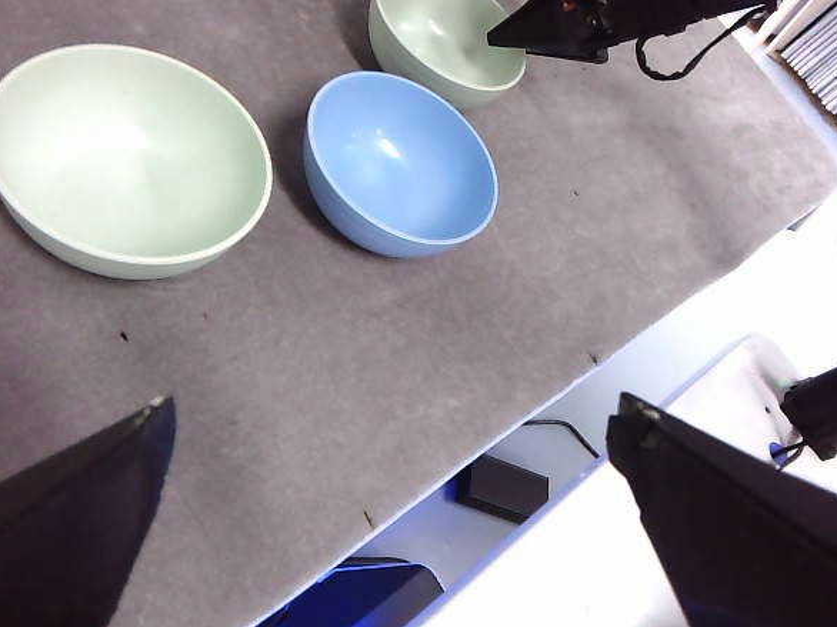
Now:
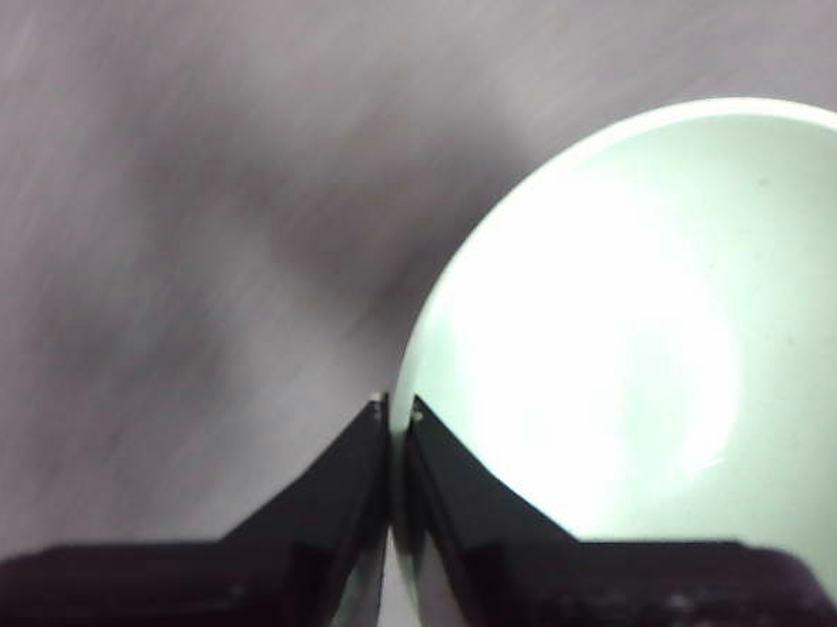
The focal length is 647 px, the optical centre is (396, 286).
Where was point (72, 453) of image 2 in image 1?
out of view
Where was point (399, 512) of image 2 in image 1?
on the gripper
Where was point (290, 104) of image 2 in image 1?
[95, 7]
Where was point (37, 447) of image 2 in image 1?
out of view
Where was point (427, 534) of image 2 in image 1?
on the gripper
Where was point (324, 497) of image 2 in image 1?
on the gripper
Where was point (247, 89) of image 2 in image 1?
out of view
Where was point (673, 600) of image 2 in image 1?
on the gripper
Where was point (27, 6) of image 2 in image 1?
out of view
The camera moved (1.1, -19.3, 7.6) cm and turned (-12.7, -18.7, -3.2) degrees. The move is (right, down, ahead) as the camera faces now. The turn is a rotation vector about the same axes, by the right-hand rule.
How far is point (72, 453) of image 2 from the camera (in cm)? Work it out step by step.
Match in image 1: out of view, so can't triangulate
Depth ≈ 28.4 cm
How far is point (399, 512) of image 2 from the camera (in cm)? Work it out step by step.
Match in image 1: it moves with the camera, so can't triangulate
Depth ≈ 12.0 cm
